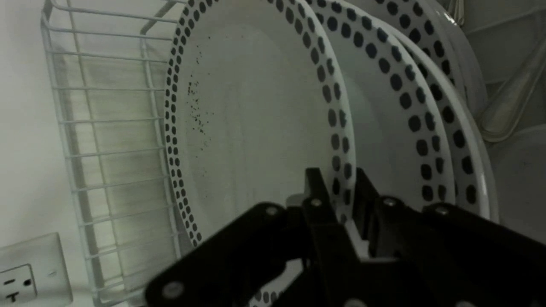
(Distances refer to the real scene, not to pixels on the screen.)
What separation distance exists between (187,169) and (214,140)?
2.15 inches

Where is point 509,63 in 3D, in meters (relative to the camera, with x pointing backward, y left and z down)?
(-0.188, -0.140, -0.055)

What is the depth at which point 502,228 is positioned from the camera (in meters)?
0.110

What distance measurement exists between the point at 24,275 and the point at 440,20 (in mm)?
387

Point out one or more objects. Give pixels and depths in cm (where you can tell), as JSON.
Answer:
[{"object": "white wire rack", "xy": [111, 153]}, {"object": "top plate", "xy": [256, 106], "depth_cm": 23.7}]

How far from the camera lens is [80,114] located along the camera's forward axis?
32.5 centimetres

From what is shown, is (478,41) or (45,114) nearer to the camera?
(478,41)

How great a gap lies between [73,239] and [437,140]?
0.336 meters

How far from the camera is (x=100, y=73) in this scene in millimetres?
336

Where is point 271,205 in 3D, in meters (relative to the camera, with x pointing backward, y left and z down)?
(-0.124, 0.002, 0.020)

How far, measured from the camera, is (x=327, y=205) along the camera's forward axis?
0.415ft

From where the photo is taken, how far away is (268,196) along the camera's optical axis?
0.241m

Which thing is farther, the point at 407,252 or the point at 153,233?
the point at 153,233

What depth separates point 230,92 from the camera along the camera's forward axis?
0.832ft

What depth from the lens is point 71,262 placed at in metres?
0.310

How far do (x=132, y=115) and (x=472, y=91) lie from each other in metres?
0.323

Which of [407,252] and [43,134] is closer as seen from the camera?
[407,252]

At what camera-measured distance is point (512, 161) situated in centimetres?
16.4
